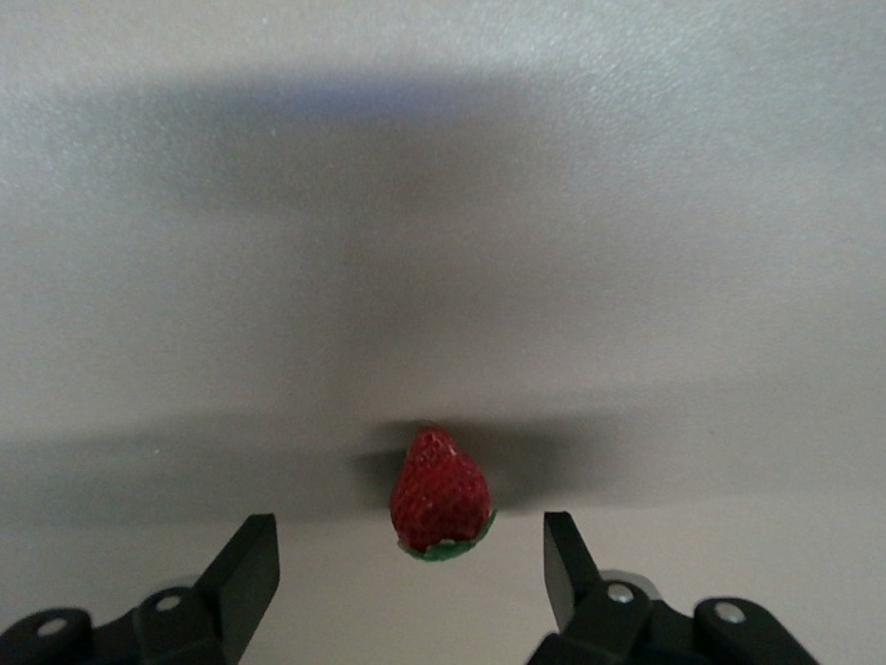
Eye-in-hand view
[request] teleop here, will the strawberry at (440, 516) fit between the pads at 0.6 inches open? Answer yes or no.
[reply] No
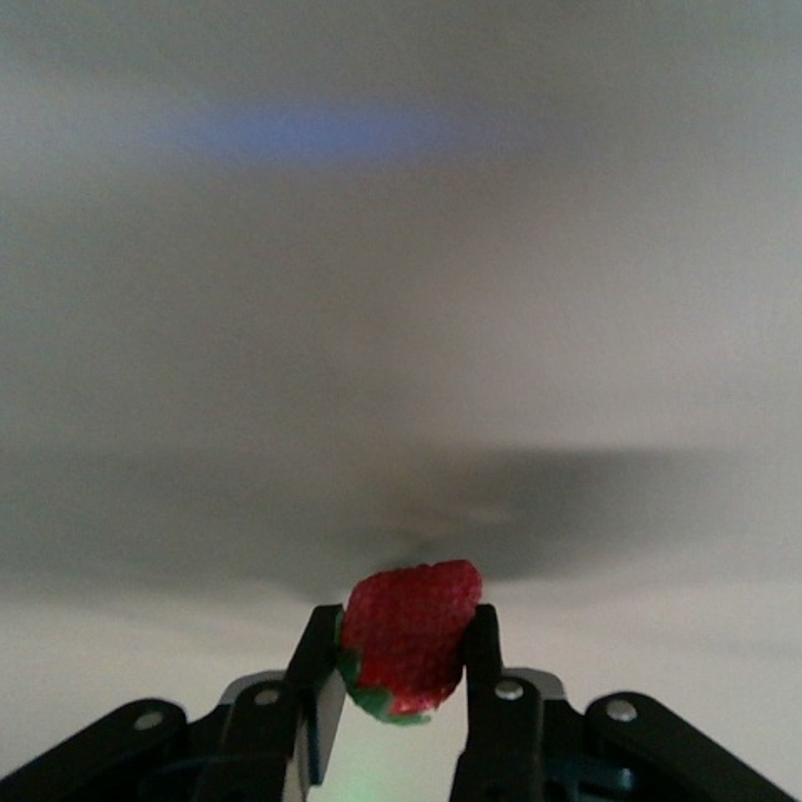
[request] teleop here, will the red strawberry at (406, 617) fit between the pads at 0.6 inches open? Answer yes or no.
[reply] No
